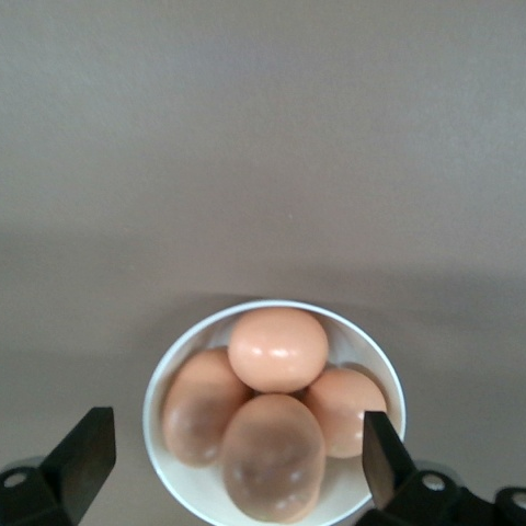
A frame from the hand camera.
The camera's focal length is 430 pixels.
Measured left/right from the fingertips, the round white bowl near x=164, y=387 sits four centimetres to the left.
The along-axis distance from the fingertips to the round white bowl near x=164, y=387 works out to three centimetres.
